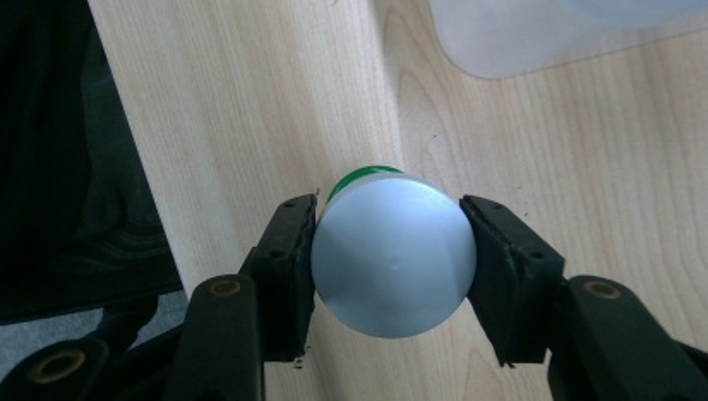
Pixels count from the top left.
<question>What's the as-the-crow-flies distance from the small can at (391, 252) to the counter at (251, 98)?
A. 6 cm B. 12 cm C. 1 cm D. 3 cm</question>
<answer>B</answer>
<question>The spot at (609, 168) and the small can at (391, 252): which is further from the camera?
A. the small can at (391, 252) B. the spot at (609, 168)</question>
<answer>B</answer>
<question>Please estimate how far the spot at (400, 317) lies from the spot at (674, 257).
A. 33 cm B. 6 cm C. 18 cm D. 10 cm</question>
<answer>C</answer>
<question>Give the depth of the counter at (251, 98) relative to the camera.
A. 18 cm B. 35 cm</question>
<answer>A</answer>
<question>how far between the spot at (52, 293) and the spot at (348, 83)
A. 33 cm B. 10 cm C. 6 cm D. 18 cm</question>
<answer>A</answer>
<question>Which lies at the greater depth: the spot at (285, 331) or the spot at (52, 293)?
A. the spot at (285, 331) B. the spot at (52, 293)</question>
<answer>B</answer>
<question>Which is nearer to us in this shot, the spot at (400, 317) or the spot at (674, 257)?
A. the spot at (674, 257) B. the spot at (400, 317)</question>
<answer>B</answer>
